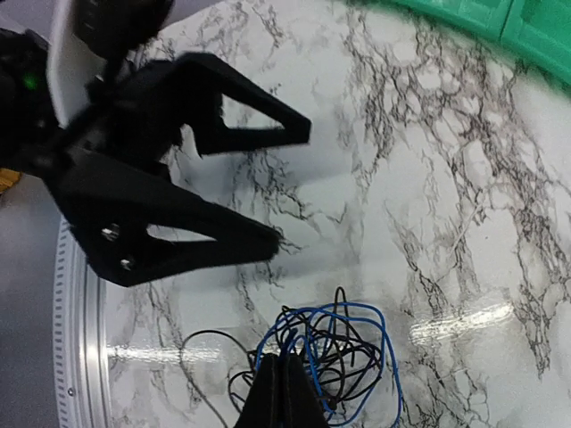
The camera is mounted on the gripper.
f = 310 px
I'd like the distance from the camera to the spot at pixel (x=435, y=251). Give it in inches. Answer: 7.6
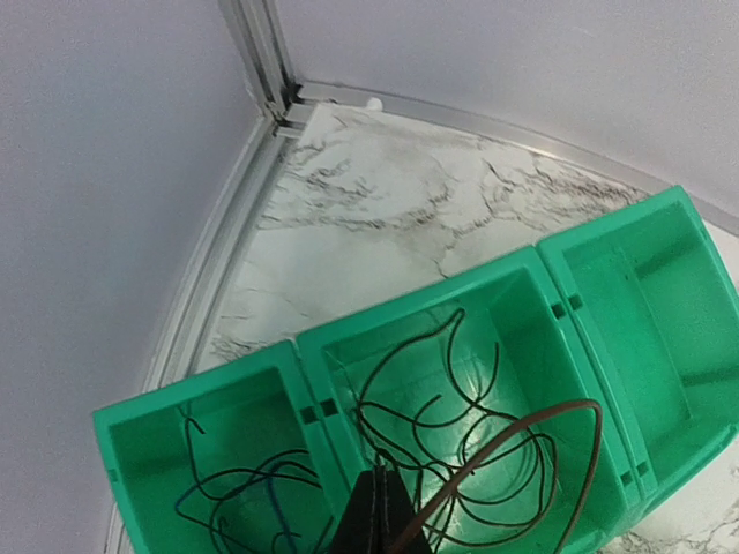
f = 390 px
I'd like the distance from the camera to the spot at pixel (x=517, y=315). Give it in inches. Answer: 7.9
